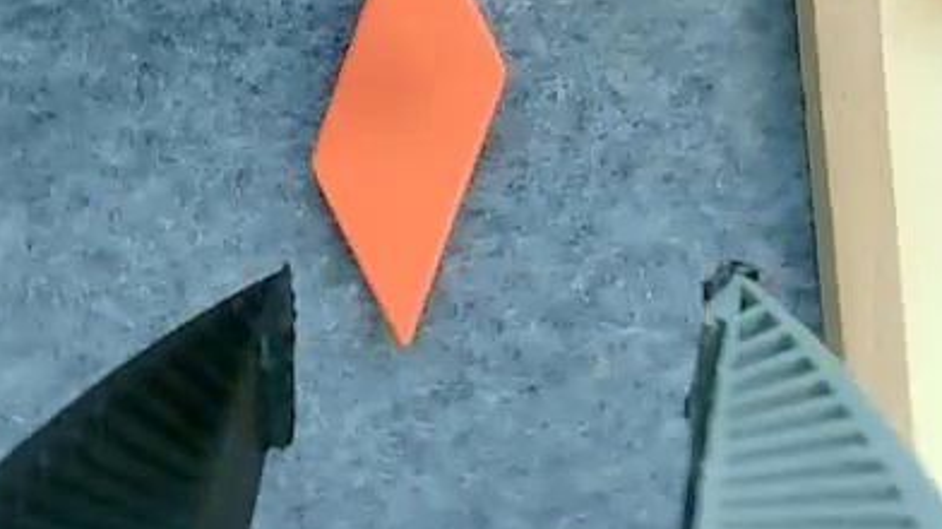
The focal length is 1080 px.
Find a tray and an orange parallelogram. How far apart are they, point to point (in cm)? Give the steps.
Tray: at (839, 157), depth: about 16.7 cm
Orange parallelogram: at (412, 107), depth: about 17.3 cm
Gap across the image: about 6.6 cm
Depth gap = 17.3 - 16.7 = 0.6 cm
Straight-line distance = sqrt(gap across the image^2 + depth gap^2) = sqrt(6.6^2 + 0.6^2) = 6.6 cm
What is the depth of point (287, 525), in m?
0.189
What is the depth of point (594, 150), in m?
0.178
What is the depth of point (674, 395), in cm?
18.1
